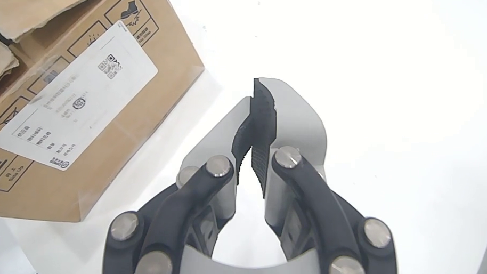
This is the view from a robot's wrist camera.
Suppose the white label near (70, 113) gets bumped rightward in the photo. Does that move it toward the centre?
[A] yes [B] no
Answer: A
If the box near (75, 56) were pushed a little toward the right edge of the frame, would it get farther from the centre?
[A] yes [B] no
Answer: B
